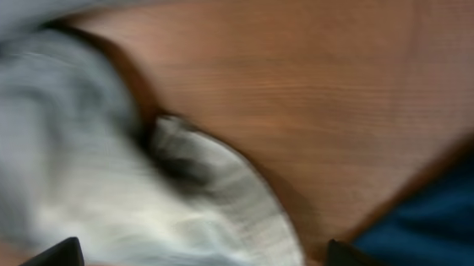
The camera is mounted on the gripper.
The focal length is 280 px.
- Do you know how far the fingertips are from the dark blue garment located at [425, 239] (centimeters)? No need to be exact.
- Roughly 19 centimetres.
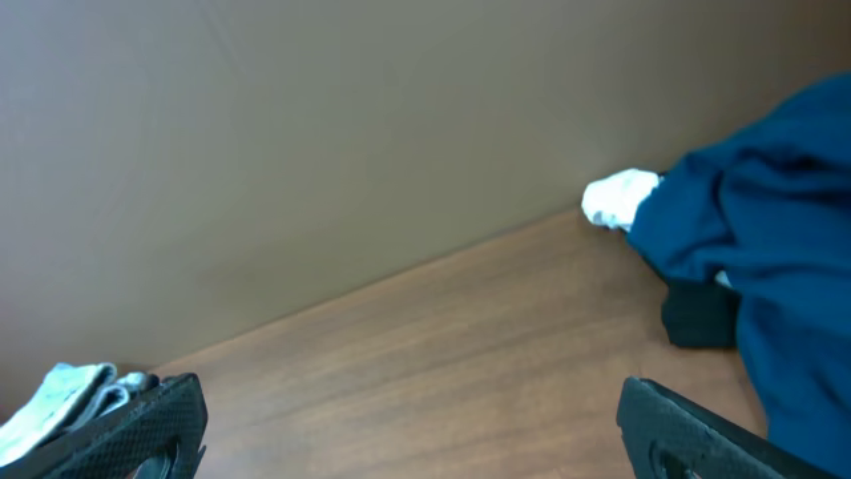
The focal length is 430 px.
- Do you know how far the fingertips are from the dark blue garment located at [742, 214] (centimeters)? No need to be exact.
- Roughly 34 centimetres.
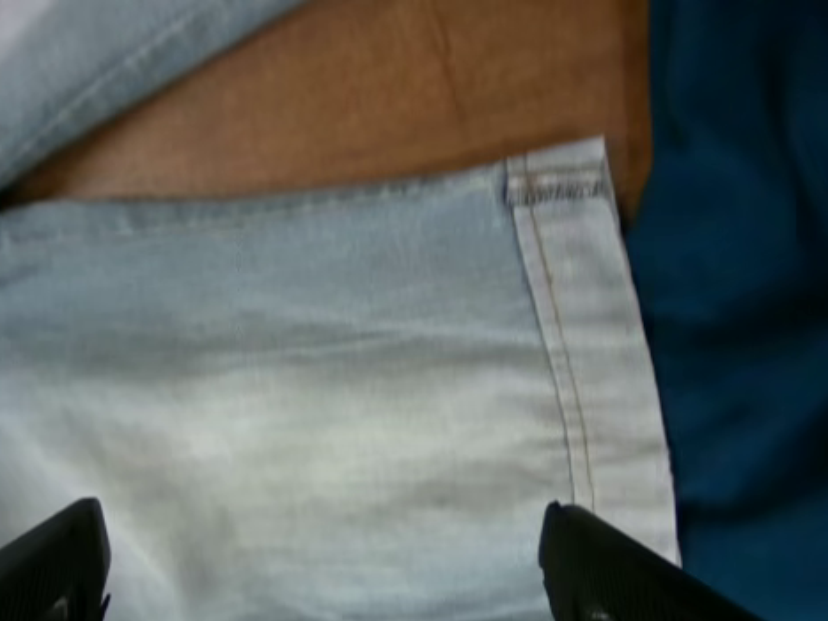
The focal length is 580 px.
- Do you know how far the fingertips are from the dark blue garment located at [770, 238] (centimeters)? No need to be exact.
- Roughly 19 centimetres.
